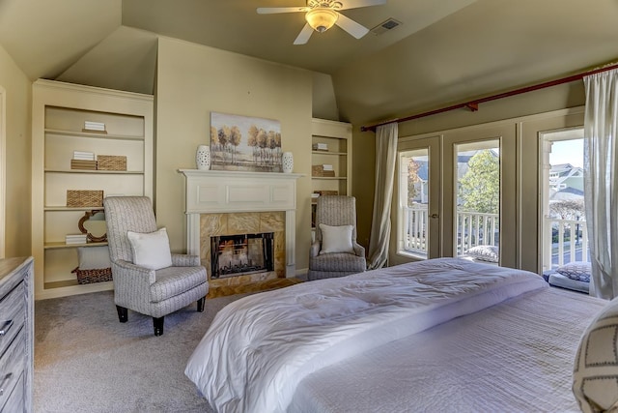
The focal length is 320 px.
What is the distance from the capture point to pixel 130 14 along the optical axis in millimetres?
3293

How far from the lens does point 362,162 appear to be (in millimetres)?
5488

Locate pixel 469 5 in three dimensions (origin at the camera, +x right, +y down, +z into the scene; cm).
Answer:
(150, -187, 303)

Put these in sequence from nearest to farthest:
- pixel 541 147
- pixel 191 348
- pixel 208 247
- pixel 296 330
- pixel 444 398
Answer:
pixel 444 398 → pixel 296 330 → pixel 191 348 → pixel 541 147 → pixel 208 247

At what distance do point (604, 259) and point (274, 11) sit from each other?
341 cm

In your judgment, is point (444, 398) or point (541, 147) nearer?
point (444, 398)

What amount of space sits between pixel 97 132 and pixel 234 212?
1900 millimetres

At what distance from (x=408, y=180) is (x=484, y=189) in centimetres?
118

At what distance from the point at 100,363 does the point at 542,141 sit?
435cm

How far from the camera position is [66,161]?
4.00 meters

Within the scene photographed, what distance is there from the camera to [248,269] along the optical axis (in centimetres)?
448

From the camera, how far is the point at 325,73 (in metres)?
4.94

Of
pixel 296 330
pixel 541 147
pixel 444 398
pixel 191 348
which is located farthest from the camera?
pixel 541 147

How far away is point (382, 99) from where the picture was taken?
4797 millimetres

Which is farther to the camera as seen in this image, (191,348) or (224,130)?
(224,130)

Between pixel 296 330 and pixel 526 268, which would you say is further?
pixel 526 268

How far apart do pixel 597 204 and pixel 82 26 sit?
4982mm

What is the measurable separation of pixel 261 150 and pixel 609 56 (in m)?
3.68

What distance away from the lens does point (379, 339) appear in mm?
1276

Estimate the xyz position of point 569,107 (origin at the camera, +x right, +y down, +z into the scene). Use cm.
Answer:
(247, -94, 309)

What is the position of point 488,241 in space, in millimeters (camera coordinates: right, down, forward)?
(2365, 459, 4289)

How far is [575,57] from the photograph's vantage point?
2.98m

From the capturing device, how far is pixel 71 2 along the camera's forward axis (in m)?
2.63
